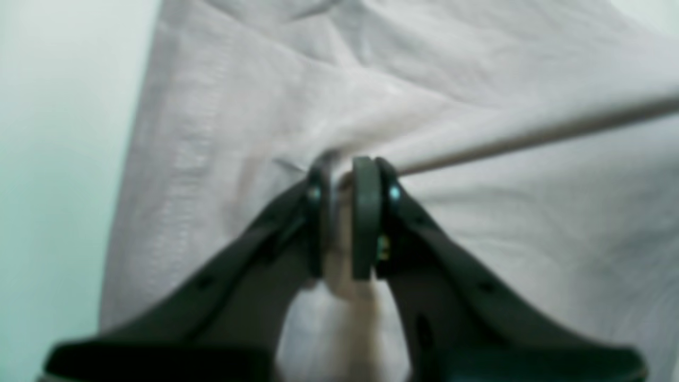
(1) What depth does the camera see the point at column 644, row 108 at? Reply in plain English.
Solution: The point at column 644, row 108 is at a depth of 0.184m.
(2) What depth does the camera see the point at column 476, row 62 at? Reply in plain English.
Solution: The point at column 476, row 62 is at a depth of 0.146m.
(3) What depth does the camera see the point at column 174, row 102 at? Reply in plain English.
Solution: The point at column 174, row 102 is at a depth of 0.103m.
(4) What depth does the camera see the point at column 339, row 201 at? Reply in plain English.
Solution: The point at column 339, row 201 is at a depth of 0.113m.
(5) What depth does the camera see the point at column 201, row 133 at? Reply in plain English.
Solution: The point at column 201, row 133 is at a depth of 0.105m.
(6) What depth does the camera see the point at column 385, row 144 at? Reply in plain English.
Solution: The point at column 385, row 144 is at a depth of 0.128m.
